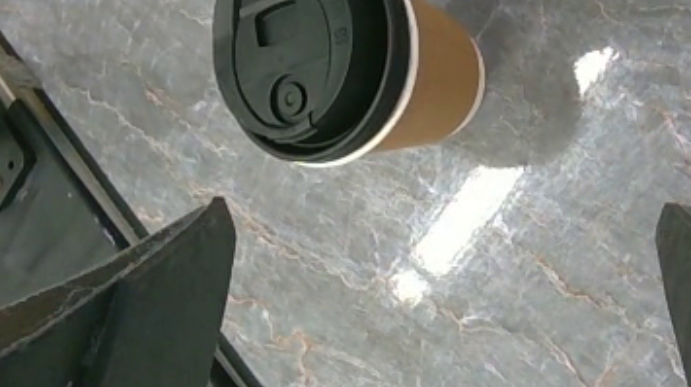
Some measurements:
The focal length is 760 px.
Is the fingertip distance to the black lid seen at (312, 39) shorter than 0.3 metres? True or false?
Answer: true
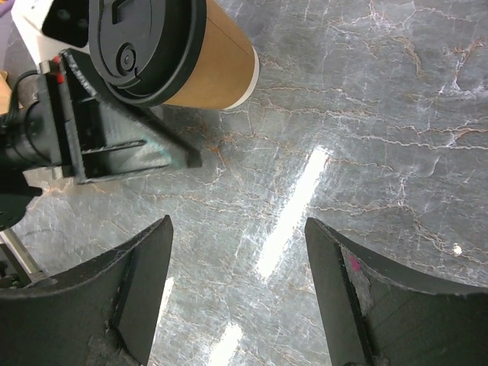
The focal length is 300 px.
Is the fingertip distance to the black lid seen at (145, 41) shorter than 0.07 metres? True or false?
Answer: false
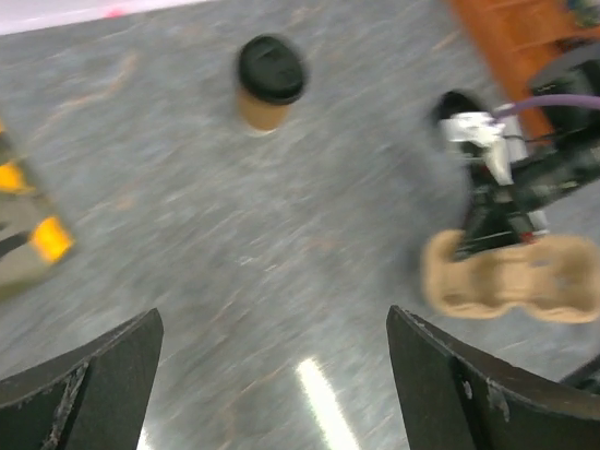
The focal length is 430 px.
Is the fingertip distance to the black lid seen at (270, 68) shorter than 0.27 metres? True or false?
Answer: false
